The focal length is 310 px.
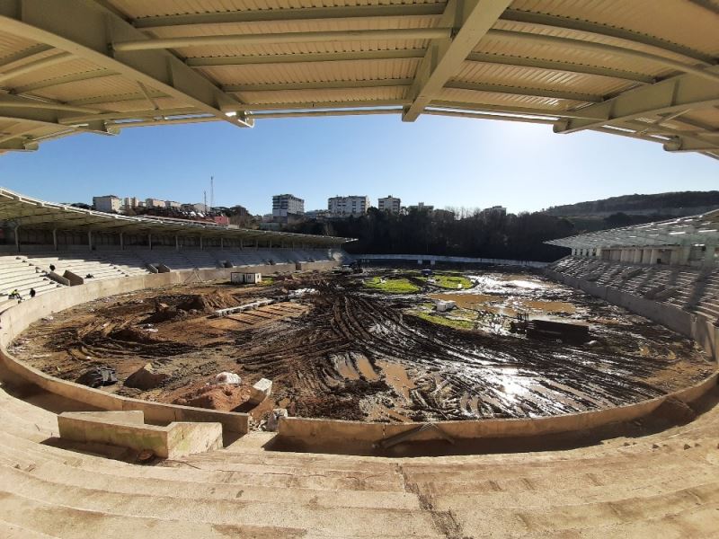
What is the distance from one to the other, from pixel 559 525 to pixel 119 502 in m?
4.83

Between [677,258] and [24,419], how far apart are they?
42405 millimetres

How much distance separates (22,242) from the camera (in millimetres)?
25141

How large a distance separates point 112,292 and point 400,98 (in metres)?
29.8

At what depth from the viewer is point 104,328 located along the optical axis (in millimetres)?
16141

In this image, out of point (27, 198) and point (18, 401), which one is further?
point (27, 198)

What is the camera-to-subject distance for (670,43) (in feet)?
15.4

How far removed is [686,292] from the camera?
21.6m

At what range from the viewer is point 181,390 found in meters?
9.87

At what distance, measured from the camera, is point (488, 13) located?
356cm

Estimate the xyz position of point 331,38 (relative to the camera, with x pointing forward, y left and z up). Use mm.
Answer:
(4176, 387, 3164)

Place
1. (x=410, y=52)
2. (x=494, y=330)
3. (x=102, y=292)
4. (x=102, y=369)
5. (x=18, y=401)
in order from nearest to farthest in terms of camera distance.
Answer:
(x=410, y=52) → (x=18, y=401) → (x=102, y=369) → (x=494, y=330) → (x=102, y=292)

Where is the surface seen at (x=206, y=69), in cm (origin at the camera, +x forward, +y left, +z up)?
(571, 287, 374)

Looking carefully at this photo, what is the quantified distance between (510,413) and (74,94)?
13.5 m

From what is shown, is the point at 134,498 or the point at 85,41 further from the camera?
the point at 85,41

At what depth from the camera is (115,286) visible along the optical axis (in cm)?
2631

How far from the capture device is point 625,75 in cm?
559

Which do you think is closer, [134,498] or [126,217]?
[134,498]

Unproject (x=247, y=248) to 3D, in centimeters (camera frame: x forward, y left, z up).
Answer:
(5203, 1906, 360)

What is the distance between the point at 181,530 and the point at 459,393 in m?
8.85

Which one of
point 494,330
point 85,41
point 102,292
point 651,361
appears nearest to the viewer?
point 85,41

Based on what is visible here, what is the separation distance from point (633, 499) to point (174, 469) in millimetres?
6192

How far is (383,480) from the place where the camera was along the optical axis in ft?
15.4
